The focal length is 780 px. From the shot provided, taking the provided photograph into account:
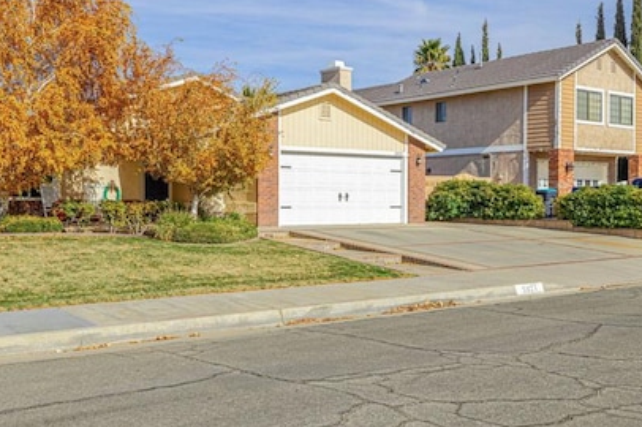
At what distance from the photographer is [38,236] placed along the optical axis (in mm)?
18684

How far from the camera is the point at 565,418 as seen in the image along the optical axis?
6.03 m

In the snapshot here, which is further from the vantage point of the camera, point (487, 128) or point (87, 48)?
point (487, 128)

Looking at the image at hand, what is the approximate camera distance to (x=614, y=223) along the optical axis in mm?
25229

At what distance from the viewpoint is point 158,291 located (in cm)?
1229

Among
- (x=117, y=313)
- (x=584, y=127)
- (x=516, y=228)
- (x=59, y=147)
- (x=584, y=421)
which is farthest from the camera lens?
(x=584, y=127)

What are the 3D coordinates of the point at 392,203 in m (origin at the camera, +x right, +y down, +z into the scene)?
(2.52, -0.36, 27.67)

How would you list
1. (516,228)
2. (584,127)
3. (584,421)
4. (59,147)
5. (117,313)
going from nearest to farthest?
(584,421) < (117,313) < (59,147) < (516,228) < (584,127)

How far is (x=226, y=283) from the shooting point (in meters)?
13.3

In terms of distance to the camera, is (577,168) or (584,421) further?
(577,168)

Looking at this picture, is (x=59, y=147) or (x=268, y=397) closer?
(x=268, y=397)

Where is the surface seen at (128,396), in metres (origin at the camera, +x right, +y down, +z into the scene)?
(-1.64, 1.56, 6.59)

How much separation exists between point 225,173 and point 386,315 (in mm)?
9867

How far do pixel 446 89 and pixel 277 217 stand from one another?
15.6 m

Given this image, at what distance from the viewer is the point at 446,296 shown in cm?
1307

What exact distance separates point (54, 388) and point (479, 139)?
3085 cm

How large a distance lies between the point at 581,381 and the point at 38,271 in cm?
991

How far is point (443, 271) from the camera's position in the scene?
54.0ft

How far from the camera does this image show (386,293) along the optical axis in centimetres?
1291

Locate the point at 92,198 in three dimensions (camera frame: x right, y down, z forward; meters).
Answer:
(-6.93, -0.46, 23.29)

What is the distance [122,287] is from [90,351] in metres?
3.96

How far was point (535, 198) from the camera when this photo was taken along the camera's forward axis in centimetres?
2774

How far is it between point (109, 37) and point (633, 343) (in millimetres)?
16092
